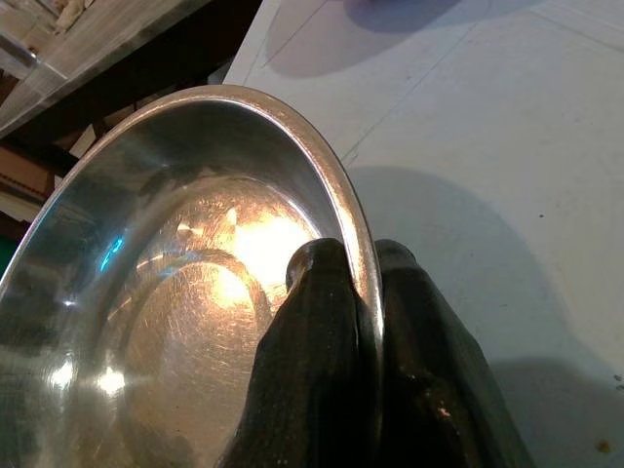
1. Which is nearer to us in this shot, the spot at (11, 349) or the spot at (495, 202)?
spot at (495, 202)
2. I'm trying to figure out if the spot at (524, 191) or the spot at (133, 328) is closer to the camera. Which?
spot at (524, 191)
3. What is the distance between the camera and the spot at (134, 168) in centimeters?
15.5
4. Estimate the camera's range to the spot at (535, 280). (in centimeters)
10.3
